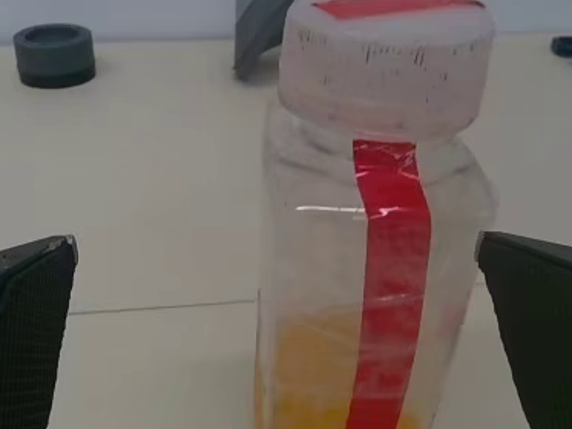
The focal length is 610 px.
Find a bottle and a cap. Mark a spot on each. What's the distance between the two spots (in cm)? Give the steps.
Bottle: pixel (378, 201), depth ≈ 10.6 cm
Cap: pixel (385, 63), depth ≈ 9.7 cm
Offset in the image plane ≈ 2.2 cm
Depth offset = 10.6 − 9.7 = 0.9 cm
Straight-line distance = √(offset in the image plane² + depth offset²) = √(2.2² + 0.9²) = 2.4 cm
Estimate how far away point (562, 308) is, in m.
0.079
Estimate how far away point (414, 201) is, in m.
0.105
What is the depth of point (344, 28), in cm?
9.7
